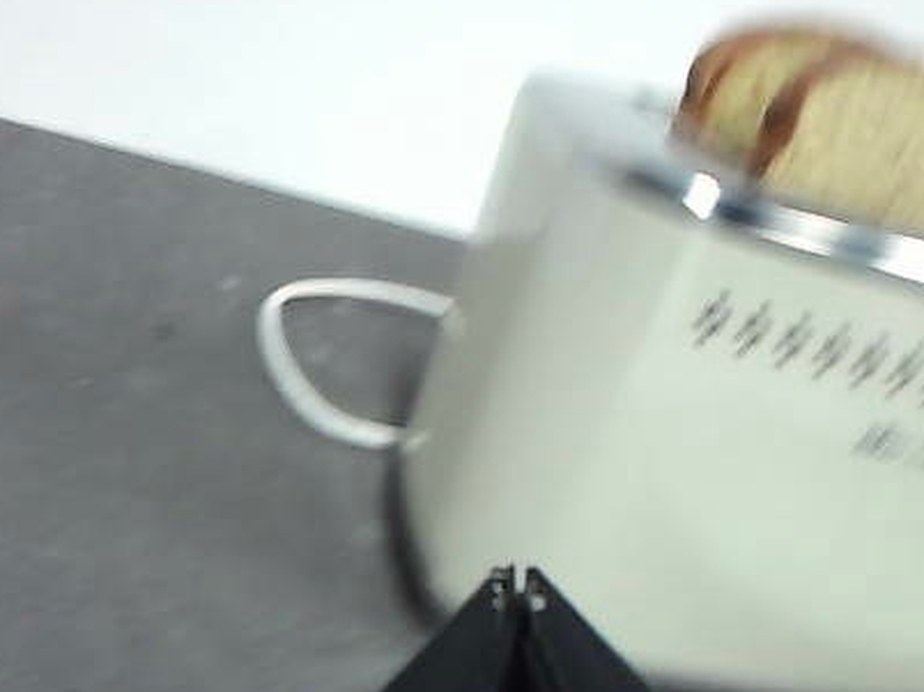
- How much farther forward along the gripper's axis is the bread at (890, 143) than the fingertips, in inches?
= 11
- Per the end effector's camera, does it need to go up or down to point at the bread at (890, 143)?
= up
- Side of the bread at (890, 143) with respect to the end effector: left or right?
= right
